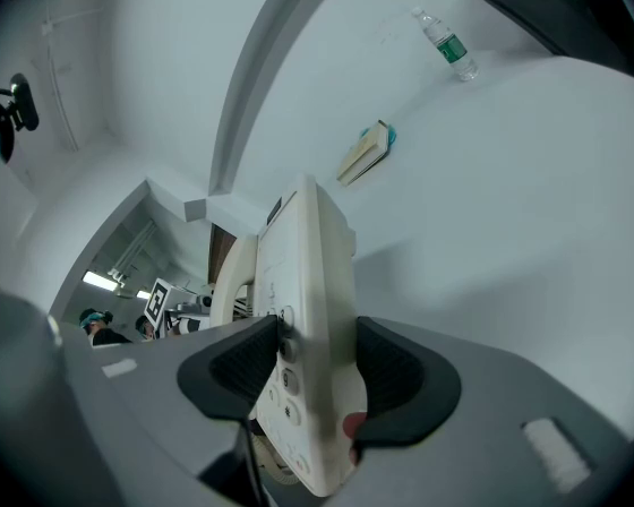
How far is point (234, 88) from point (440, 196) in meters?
1.063

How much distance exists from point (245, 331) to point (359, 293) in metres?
0.237

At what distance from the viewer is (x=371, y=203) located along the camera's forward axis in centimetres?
39.3

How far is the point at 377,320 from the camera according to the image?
90mm

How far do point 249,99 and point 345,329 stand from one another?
1.184 m

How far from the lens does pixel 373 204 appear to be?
389 mm

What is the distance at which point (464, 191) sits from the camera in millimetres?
183

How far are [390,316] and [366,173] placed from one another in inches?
17.90

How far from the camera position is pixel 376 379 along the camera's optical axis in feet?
0.238

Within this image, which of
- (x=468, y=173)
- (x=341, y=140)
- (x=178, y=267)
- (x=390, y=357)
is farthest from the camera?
(x=178, y=267)

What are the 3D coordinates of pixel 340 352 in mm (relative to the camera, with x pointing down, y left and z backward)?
(53, -12, -85)

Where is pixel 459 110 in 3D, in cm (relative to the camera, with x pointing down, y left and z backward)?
(-30.8, -31.7, -23.4)

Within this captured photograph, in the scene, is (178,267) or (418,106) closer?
(418,106)

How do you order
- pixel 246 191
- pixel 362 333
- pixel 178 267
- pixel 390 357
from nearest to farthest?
1. pixel 390 357
2. pixel 362 333
3. pixel 246 191
4. pixel 178 267

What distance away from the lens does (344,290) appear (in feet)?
0.335

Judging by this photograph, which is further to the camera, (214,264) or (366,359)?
(214,264)

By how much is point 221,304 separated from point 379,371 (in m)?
0.128

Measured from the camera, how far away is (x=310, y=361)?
3.04 inches

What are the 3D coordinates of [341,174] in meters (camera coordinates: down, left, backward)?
(-0.275, -0.086, -0.558)

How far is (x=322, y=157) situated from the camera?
35.94 inches

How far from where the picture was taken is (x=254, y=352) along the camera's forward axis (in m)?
0.075

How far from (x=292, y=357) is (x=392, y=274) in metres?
0.204

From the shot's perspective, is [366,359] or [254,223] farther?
[254,223]
